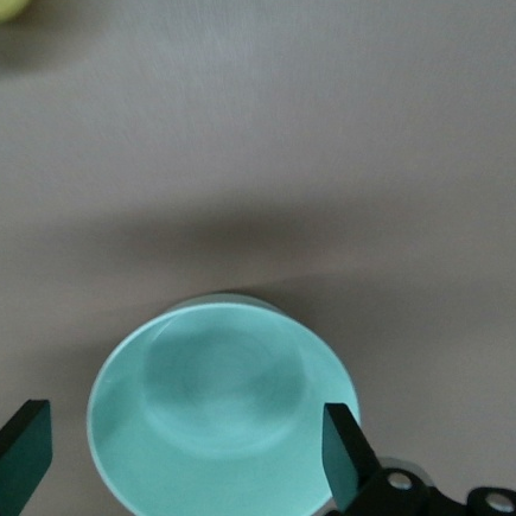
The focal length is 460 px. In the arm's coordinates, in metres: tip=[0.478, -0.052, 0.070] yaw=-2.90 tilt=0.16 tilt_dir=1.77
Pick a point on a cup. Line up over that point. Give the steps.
Cup: pixel (205, 402)
Where the gripper would land: (199, 317)
Error right in the picture: about 0.003 m
Error up in the picture: about -0.052 m
Picture right, in the arm's axes = (cos(yaw), sin(yaw)) = (cos(-2.90), sin(-2.90)) = (-0.971, -0.239)
Picture up, in the arm's axes = (-sin(yaw), cos(yaw)) = (0.239, -0.971)
Move = error right * picture right + error up * picture up = 0.003 * (-0.971, -0.239) + (-0.052) * (0.239, -0.971) = (-0.015, 0.050) m
New position = tip + move = (0.478, -0.052) + (-0.015, 0.050) = (0.463, -0.002) m
Length of the move = sqrt((-0.015)^2 + 0.050^2) = 0.052 m
Already lined up (within 0.02 m)? 0.052 >= 0.02, so no
